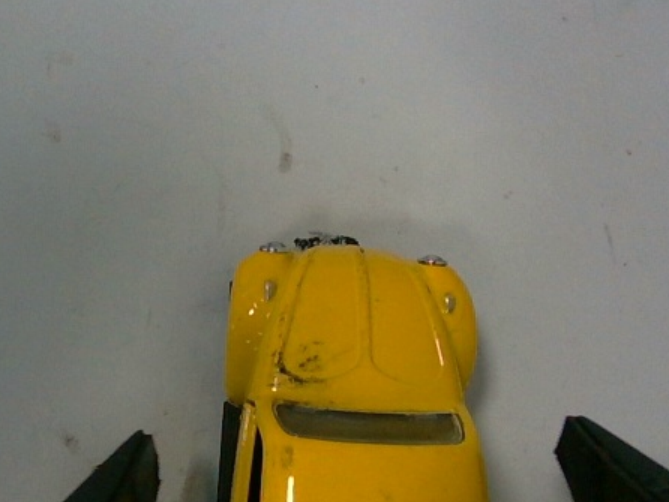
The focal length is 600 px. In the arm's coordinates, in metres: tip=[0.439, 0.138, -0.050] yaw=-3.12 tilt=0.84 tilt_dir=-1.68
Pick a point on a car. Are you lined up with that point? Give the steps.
Car: at (351, 462)
Where the gripper would land if lowered straight down: (330, 437)
Error right in the image ~ 0.001 m
Error up in the image ~ -0.005 m
Image right, in the arm's axes = (cos(yaw), sin(yaw)) = (cos(-3.12), sin(-3.12)) = (-1.000, -0.022)
Image up, in the arm's axes = (-sin(yaw), cos(yaw)) = (0.022, -1.000)
Move = error right * image right + error up * image up = 0.001 * (-1.000, -0.022) + (-0.005) * (0.022, -1.000) = (-0.001, 0.005) m
Goal = tip + move = (0.439, 0.138) + (-0.001, 0.005) = (0.438, 0.143) m
Length of the move = sqrt((-0.001)**2 + 0.005**2) = 0.005 m
Lined up (within 0.02 m)? 0.005 < 0.02, so yes
